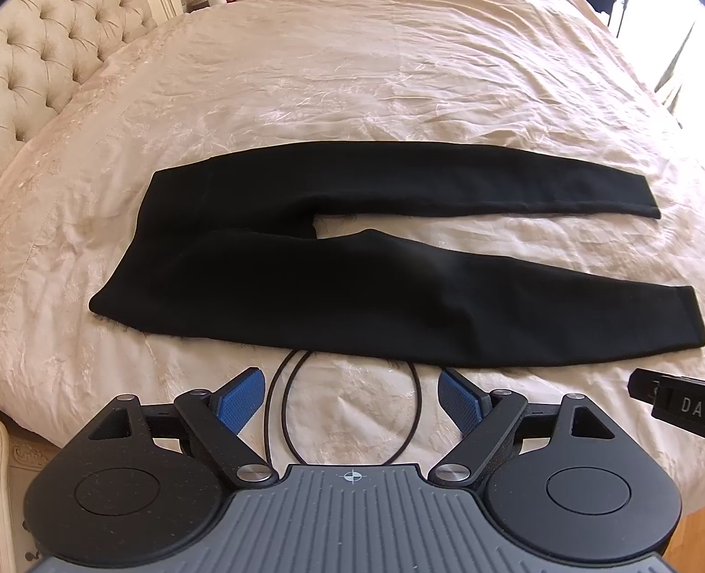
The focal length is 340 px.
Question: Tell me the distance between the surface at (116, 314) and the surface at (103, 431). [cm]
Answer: 28.3

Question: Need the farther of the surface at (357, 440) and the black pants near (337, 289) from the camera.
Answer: black pants near (337, 289)

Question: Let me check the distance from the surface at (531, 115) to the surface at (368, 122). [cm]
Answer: 26.0

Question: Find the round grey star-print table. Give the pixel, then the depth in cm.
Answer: Can't see any round grey star-print table

